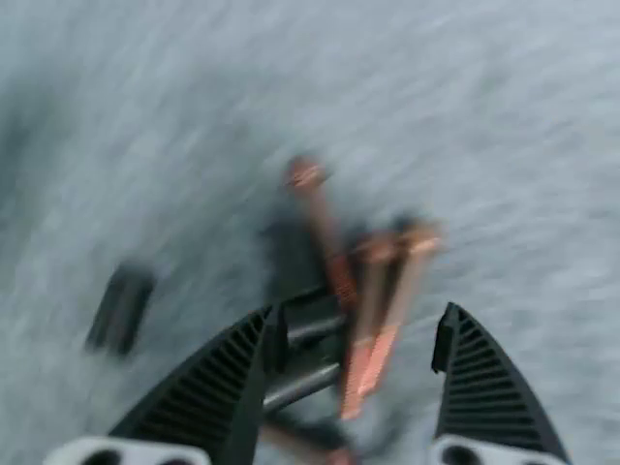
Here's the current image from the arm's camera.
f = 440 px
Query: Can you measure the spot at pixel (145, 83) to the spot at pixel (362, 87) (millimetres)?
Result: My estimate is 118 millimetres.
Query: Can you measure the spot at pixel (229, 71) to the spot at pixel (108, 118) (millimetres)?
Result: My estimate is 69 millimetres.
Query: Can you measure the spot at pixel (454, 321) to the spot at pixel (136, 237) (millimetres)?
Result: My estimate is 157 millimetres.
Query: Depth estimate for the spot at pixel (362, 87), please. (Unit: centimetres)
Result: I'd estimate 22.1 centimetres.
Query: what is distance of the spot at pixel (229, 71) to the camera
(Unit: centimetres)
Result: Depth: 23.4 centimetres.
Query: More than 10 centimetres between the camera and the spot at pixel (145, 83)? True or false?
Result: true
